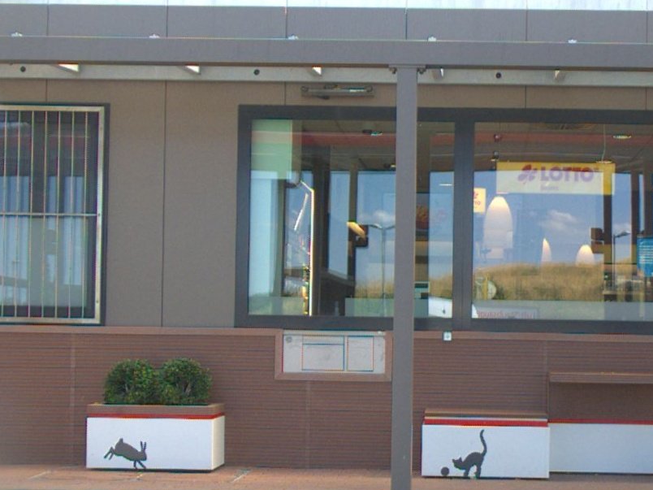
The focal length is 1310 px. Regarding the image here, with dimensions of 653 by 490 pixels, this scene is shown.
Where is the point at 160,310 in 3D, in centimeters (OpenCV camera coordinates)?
(-137, 52, 1105)

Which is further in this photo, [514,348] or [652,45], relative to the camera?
[514,348]

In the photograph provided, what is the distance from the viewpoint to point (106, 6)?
11.3 meters

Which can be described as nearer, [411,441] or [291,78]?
[411,441]

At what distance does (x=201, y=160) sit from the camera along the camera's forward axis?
36.4 feet

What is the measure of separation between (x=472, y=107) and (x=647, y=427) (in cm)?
289

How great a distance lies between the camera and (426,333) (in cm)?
1076

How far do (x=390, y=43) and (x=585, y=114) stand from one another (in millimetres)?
1710

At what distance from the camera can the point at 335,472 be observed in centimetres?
1051

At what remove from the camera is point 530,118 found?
1081 cm

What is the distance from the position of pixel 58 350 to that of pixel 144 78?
7.40ft

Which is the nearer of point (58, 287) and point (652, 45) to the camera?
point (652, 45)

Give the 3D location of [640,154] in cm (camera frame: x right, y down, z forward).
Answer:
(349, -96, 1440)

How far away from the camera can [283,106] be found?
36.1 feet

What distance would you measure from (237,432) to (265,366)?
0.57 m

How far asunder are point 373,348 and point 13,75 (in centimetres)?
369

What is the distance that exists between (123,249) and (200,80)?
1475 millimetres

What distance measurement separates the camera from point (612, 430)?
10473 millimetres

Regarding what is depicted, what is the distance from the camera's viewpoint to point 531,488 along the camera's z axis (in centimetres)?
974

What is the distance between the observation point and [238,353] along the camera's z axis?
10910mm

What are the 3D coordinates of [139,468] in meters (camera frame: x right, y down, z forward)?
(-1.47, 1.68, 10.48)
